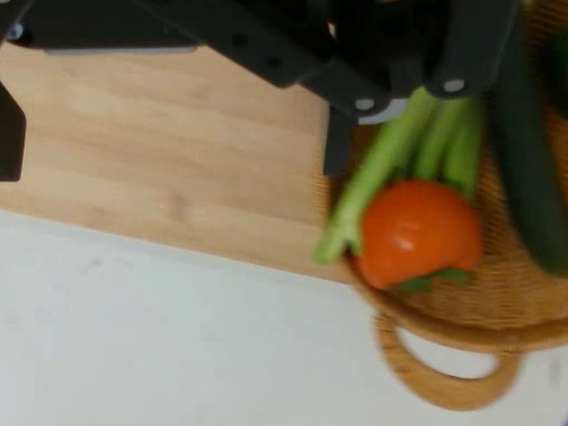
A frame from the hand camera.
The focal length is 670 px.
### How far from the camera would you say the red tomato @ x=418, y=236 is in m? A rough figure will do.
Its depth is about 0.44 m.

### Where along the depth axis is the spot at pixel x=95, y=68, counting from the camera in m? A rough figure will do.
I'd say 0.52 m.

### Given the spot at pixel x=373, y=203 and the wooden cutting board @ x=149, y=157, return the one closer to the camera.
Looks like the spot at pixel x=373, y=203.

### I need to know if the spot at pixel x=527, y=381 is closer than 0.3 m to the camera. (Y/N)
N

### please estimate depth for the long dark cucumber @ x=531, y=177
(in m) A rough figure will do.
Roughly 0.46 m from the viewpoint.

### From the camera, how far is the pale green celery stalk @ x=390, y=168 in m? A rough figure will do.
The depth is 0.47 m.

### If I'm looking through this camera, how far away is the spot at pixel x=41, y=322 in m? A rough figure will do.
0.60 m or so.

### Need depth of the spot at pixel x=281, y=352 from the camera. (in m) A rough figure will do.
Its depth is about 0.60 m.

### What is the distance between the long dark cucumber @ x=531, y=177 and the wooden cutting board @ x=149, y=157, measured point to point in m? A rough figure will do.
It comes to 0.28 m.

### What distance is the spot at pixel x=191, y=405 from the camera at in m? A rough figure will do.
It's roughly 0.62 m from the lens.

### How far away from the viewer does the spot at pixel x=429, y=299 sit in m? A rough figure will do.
0.51 m from the camera.

